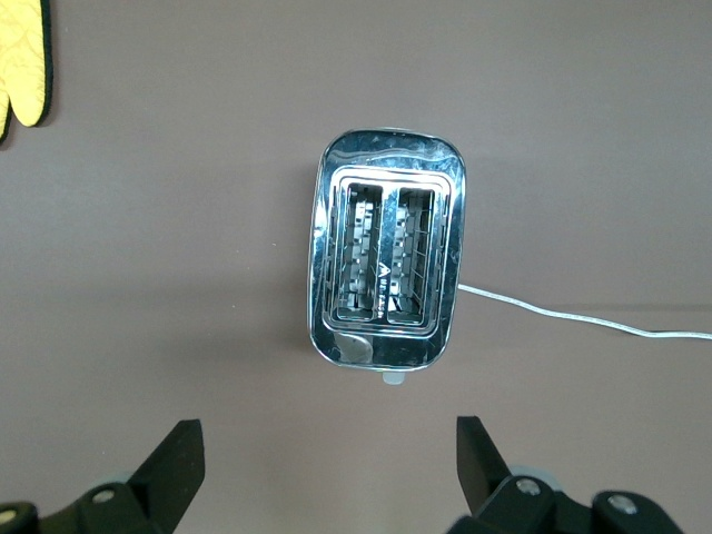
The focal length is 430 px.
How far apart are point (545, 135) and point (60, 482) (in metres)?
0.893

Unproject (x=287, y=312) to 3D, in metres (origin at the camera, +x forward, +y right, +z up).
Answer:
(0.631, -0.104, -0.063)

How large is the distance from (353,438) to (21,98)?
0.668m

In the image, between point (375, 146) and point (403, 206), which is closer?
point (375, 146)

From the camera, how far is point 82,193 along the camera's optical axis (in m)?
0.610

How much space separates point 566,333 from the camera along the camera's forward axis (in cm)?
63.7

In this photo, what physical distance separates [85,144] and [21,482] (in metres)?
0.525

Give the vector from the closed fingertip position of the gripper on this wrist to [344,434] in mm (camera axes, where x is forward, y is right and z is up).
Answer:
(490, -11, -192)

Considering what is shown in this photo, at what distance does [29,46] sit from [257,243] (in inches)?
15.53

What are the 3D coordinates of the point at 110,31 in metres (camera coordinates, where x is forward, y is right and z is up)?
(0.585, -0.341, 0.326)

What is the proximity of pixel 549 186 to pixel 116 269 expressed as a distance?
0.636m

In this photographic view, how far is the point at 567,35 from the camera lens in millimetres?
589

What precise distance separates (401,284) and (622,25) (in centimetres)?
47.6

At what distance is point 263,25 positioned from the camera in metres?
0.586

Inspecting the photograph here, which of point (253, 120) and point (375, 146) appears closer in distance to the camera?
point (375, 146)

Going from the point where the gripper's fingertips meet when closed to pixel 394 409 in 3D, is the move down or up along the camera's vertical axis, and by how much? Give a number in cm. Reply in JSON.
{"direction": "down", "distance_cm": 15.4}

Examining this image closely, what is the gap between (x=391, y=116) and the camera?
0.601 metres

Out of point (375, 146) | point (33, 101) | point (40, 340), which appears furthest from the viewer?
point (40, 340)

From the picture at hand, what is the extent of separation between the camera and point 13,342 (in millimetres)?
633

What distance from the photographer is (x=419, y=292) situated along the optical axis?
49.1 cm

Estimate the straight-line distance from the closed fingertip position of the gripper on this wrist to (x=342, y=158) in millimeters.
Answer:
313

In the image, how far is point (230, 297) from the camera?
629 millimetres

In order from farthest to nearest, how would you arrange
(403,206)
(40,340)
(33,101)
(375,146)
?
(40,340) → (33,101) → (403,206) → (375,146)

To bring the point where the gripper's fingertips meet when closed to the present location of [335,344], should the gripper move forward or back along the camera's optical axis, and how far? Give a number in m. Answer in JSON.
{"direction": "forward", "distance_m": 0.292}

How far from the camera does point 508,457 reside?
660mm

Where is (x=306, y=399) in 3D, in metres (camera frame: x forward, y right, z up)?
(0.647, -0.078, -0.197)

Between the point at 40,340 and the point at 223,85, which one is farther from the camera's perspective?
the point at 40,340
